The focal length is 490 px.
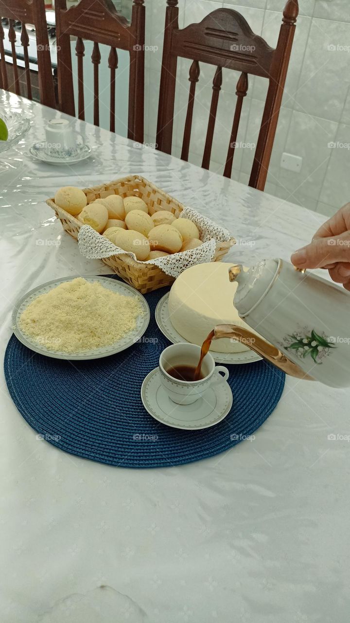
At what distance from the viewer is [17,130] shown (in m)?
1.25

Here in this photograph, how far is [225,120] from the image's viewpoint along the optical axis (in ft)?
7.86

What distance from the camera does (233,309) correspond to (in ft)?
2.38

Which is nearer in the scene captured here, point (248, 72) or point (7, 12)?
point (248, 72)

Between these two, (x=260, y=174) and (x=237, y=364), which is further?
(x=260, y=174)

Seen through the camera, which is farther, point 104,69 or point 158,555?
point 104,69

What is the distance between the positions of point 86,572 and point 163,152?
48.3 inches

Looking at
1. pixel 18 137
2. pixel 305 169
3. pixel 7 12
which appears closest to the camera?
pixel 18 137

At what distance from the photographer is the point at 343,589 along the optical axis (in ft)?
1.58

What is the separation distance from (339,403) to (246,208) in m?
0.61

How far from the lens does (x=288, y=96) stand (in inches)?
82.6

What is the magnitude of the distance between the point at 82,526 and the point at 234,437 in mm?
210

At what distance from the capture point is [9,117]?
4.49ft

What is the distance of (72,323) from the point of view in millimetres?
708

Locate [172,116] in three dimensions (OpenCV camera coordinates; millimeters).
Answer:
(-7, -608, 1513)

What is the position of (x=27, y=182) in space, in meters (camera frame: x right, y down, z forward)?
(-0.36, -0.31, 1.19)

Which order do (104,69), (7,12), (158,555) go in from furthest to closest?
(104,69) > (7,12) > (158,555)

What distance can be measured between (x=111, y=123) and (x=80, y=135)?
1.13 feet

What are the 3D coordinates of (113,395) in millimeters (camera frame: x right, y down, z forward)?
(-83, 113, 652)

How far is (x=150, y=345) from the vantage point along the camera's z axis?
748 mm

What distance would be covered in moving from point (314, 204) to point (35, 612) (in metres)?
2.11

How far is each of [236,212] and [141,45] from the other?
2.40 ft

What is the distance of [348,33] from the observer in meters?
1.83
